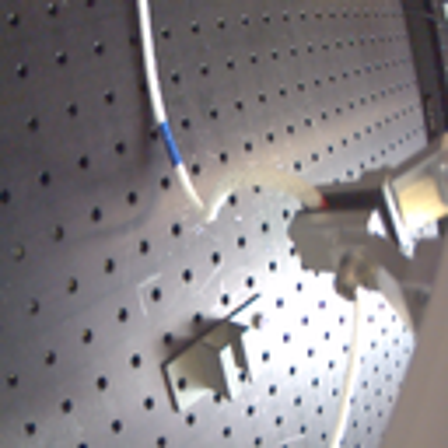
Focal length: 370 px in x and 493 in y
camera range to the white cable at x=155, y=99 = 222 millimetres
